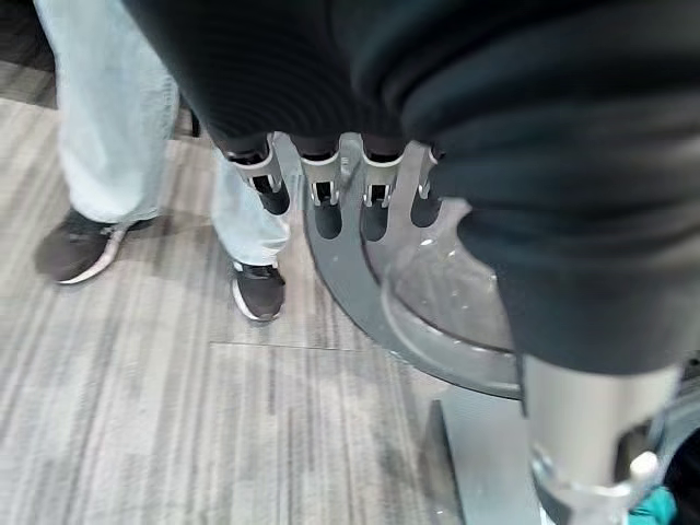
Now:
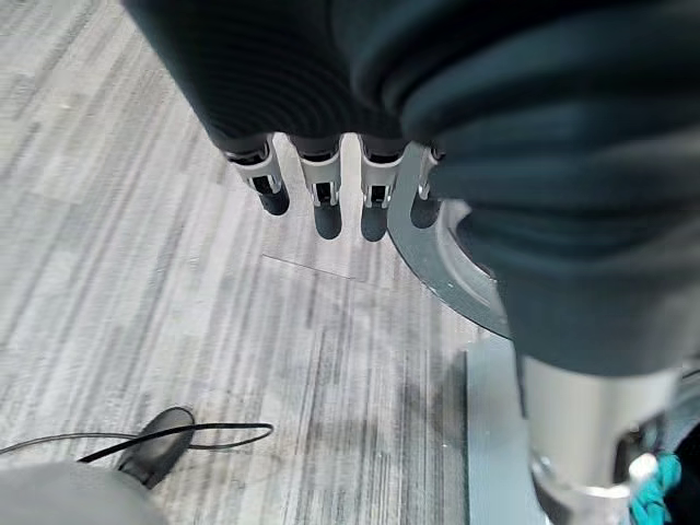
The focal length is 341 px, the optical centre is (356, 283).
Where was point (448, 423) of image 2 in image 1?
[438, 485]
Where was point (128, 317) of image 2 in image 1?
[59, 448]
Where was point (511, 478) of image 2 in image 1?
out of view
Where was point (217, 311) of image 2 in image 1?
[164, 417]
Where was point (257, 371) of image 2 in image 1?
[219, 478]
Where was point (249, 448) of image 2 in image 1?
out of view
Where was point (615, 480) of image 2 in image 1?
on the gripper
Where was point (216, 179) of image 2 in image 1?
[151, 271]
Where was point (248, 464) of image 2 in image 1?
out of view
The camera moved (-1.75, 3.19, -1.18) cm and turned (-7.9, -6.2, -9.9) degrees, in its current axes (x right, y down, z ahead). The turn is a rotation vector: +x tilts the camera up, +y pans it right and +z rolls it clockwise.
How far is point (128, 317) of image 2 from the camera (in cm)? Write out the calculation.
Match in image 1: (59, 448)
Lens distortion: small
With the camera's turn undone = (59, 448) rotated by (7.9, 6.2, 9.9) degrees = (112, 340)
Parallax in y = 340 - 317 = 23 px
Pixels from centre = 340 - 283 = 57 px
Depth = (focal length × move down - pixels from centre × move ahead) / parallax = (341 × 3.19 - 57 × (-1.18)) / 23 = (1087.79 - (-67.26)) / 23 = 1155.05 / 23 = 50.2 cm
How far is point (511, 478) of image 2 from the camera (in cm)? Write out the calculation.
Match in image 1: out of view, so can't triangulate
Estimated depth ≈ 50.0 cm
